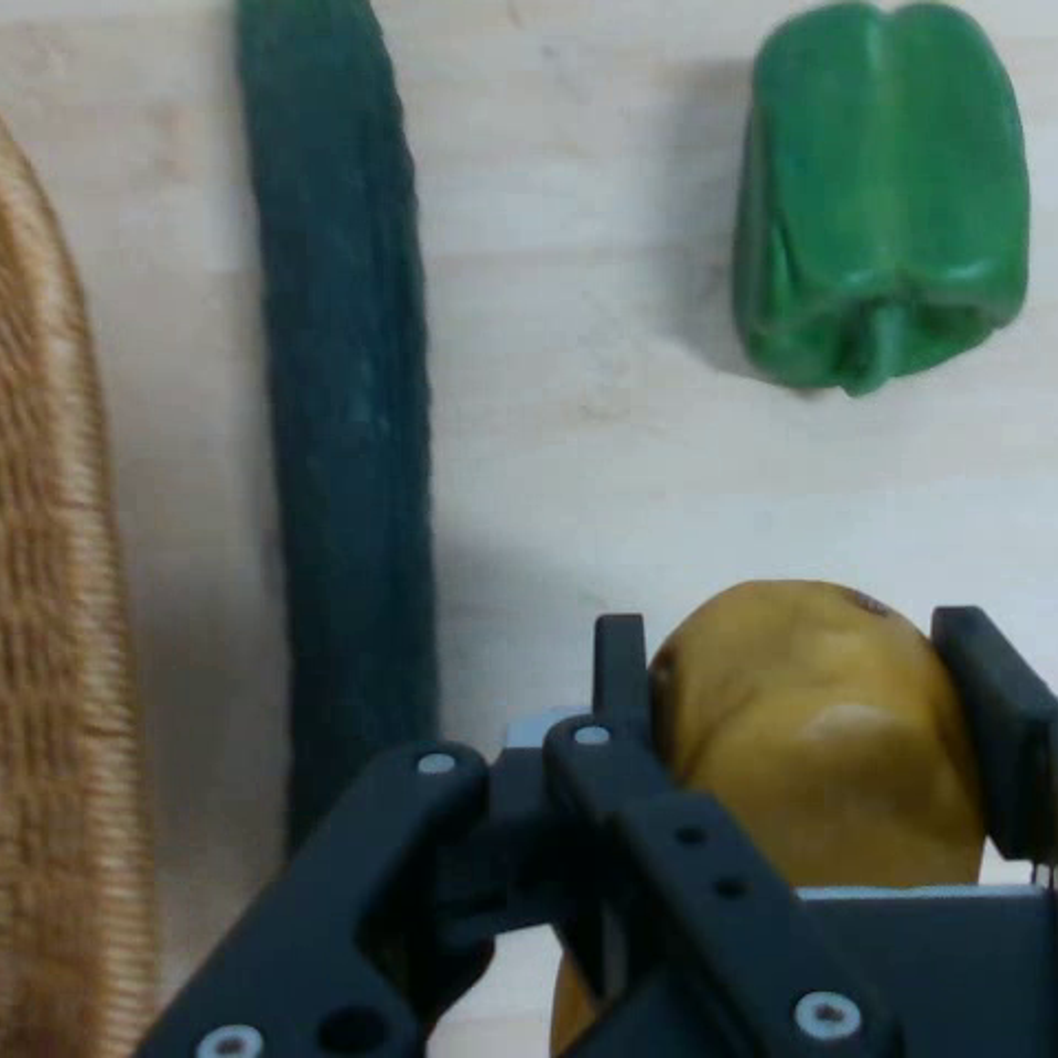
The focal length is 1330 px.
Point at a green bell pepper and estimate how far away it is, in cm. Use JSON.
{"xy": [882, 195], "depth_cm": 28.7}
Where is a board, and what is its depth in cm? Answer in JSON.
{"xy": [602, 441], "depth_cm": 33.6}
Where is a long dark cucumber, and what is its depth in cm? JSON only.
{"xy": [340, 441], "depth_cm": 29.6}
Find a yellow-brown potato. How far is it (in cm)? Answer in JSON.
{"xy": [807, 730], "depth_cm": 16.0}
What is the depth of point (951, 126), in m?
0.29
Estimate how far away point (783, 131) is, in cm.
29.5
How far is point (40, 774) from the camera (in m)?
0.30
